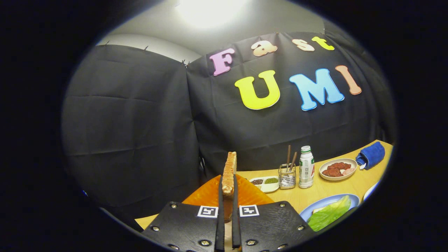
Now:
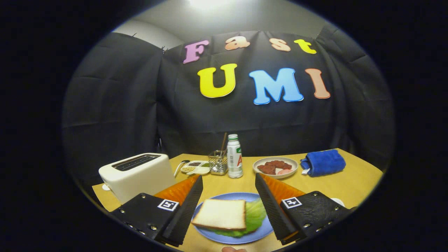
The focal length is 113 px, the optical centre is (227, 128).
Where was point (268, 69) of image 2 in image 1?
[305, 72]
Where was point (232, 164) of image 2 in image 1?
[307, 175]
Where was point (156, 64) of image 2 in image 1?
[183, 79]
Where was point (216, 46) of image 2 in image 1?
[244, 54]
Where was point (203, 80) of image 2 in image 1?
[243, 91]
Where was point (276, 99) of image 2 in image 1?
[322, 102]
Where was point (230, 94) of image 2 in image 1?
[277, 103]
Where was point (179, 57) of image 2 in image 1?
[206, 69]
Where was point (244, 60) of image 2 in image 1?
[279, 65]
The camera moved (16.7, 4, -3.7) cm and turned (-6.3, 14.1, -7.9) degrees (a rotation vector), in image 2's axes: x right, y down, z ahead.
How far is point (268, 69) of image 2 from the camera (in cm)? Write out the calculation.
In image 1: (305, 72)
Lens distortion: too large to triangulate
Estimated depth ≈ 67.6 cm
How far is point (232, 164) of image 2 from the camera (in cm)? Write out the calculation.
In image 1: (307, 175)
Lens distortion: too large to triangulate
Estimated depth ≈ 41.9 cm
